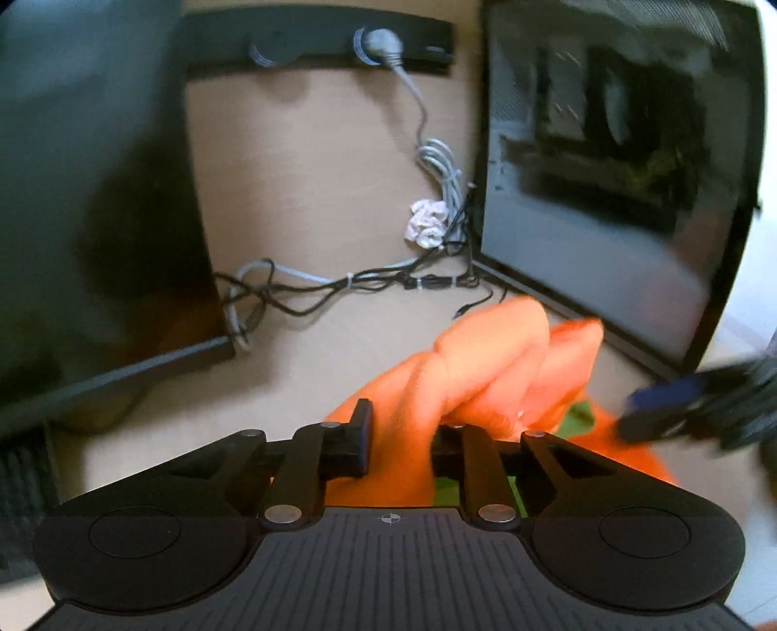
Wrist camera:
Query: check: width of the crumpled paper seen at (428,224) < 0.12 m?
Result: Yes
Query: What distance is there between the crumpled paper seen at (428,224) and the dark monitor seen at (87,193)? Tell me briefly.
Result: approx 0.428 m
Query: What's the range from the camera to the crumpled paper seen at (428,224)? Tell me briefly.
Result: Close to 0.503 m.
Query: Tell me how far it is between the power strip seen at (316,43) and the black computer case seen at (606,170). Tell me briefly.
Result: About 0.350 m apart.
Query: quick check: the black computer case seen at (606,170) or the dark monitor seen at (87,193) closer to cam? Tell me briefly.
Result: The dark monitor is closer.
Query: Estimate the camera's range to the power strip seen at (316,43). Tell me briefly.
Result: 0.316 m or so.
